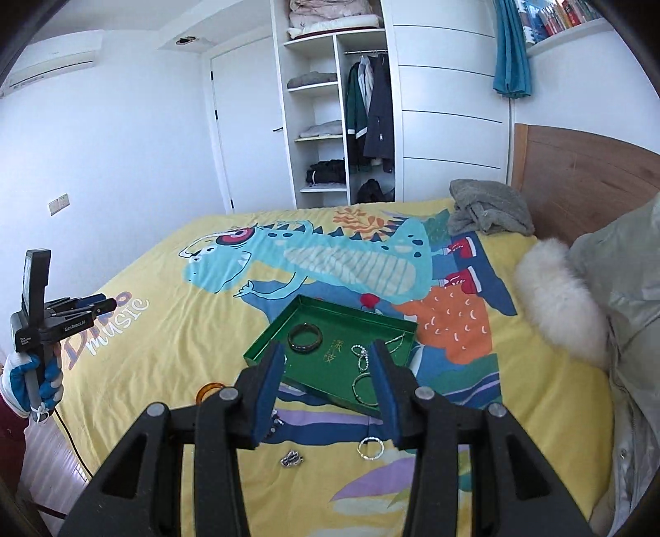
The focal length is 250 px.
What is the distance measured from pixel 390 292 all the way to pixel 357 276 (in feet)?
0.373

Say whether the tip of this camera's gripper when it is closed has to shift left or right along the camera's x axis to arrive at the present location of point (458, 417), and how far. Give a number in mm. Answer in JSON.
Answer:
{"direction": "right", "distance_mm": 44}

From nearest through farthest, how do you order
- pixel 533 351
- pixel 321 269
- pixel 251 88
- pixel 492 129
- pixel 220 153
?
1. pixel 533 351
2. pixel 321 269
3. pixel 492 129
4. pixel 251 88
5. pixel 220 153

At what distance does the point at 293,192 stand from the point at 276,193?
2.519ft

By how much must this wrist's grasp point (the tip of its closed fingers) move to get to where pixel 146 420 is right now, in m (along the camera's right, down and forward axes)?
(-0.061, 0.011, -0.071)

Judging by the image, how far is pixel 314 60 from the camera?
4.951 ft

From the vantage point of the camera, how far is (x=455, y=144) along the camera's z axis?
3.984ft

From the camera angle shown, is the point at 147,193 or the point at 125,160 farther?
the point at 147,193

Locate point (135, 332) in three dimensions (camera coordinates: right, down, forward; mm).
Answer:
(-573, 162, 585)

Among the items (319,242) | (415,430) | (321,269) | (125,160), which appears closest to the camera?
(415,430)

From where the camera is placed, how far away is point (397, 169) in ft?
4.657

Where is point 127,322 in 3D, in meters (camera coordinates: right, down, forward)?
(-0.645, 0.143, 0.622)

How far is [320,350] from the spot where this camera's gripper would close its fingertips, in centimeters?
40.5

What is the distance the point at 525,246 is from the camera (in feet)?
1.904

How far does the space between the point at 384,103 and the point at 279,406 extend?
1591 mm

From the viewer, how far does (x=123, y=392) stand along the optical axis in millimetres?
408

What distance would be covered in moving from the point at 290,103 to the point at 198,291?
1.441m

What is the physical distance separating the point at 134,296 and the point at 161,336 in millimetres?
340

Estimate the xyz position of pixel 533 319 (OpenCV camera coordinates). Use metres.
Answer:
(0.385, 0.076, 0.351)

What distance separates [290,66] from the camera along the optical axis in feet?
4.297

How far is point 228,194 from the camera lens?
2.559 metres

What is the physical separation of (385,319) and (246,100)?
2420 mm

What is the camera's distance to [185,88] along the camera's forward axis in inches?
66.12

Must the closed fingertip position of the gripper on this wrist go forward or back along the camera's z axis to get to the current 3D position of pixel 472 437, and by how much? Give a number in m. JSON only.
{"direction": "back", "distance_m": 0.066}

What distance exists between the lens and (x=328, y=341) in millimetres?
536

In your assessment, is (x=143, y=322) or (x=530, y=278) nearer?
(x=530, y=278)
